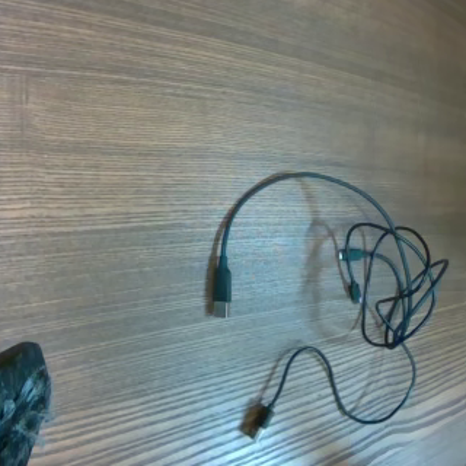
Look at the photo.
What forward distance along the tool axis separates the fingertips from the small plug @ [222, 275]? 24.8 centimetres
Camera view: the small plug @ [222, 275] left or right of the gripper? Left
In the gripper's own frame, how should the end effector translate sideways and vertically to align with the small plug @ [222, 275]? Left by 4.6 centimetres, down by 14.8 centimetres
